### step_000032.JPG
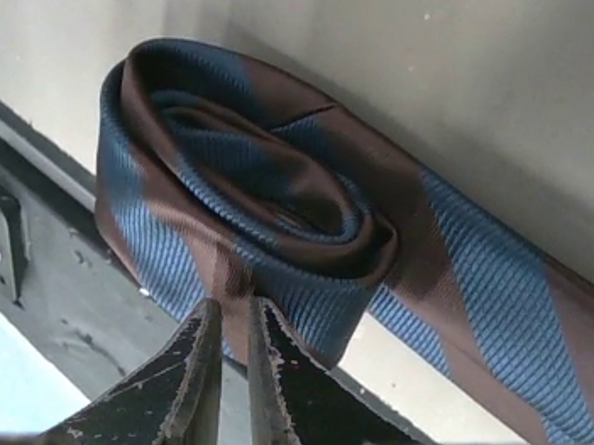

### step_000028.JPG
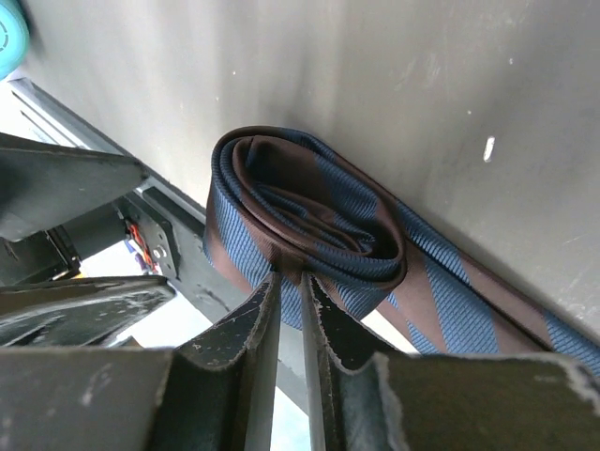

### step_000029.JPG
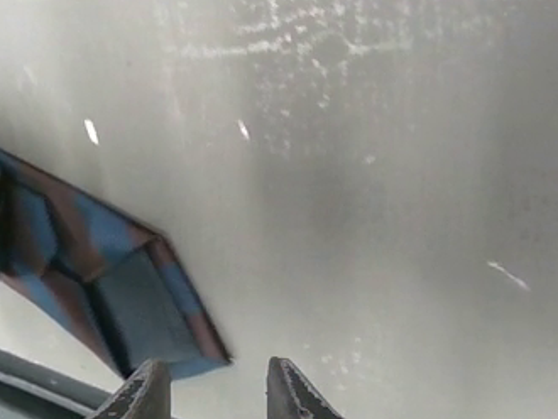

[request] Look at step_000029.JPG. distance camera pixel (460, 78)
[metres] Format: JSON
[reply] {"estimate_m": 0.148}
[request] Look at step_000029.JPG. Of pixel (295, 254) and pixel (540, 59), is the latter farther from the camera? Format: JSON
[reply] {"estimate": false}
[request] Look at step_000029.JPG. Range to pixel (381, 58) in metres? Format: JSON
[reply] {"estimate_m": 0.156}
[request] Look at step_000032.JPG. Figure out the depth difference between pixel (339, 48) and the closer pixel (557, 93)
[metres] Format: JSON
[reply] {"estimate_m": 0.024}
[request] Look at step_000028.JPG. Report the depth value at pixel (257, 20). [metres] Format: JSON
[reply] {"estimate_m": 0.148}
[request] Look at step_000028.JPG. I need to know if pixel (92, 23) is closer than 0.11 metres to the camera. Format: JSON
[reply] {"estimate": false}
